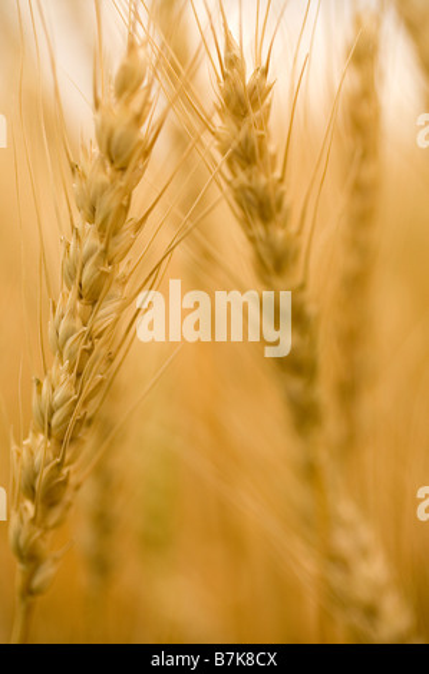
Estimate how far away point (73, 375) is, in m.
0.225
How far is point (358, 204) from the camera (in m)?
0.294
